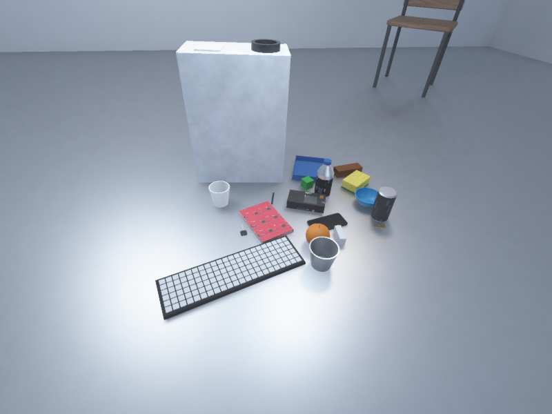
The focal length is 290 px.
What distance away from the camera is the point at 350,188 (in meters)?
1.204

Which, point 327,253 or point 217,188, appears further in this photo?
point 217,188

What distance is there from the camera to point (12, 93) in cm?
193.6

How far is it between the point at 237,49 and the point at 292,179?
54.7 cm

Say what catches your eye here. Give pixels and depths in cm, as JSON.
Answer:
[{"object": "sponge", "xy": [355, 181], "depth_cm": 120.4}, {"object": "cup", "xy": [323, 250], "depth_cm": 92.2}, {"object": "phone", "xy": [329, 221], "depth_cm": 105.8}]

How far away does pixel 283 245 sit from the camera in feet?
3.104

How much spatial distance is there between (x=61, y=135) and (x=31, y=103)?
0.606 meters

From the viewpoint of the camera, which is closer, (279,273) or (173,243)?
(279,273)

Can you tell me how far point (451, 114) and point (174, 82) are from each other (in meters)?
2.039

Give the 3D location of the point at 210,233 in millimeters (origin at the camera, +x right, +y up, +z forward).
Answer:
(-230, -93, 998)

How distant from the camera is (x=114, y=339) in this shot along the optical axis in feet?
2.321

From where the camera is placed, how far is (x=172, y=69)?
251.0cm

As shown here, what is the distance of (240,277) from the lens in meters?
0.844

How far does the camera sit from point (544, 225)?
109.4 cm

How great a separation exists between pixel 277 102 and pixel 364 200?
51.9 cm

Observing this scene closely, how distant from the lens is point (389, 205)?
1.023m

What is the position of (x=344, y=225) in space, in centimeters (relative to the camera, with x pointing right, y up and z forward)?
(25.2, -6.7, 104.9)

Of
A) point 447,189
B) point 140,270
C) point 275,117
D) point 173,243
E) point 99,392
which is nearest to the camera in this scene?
point 99,392
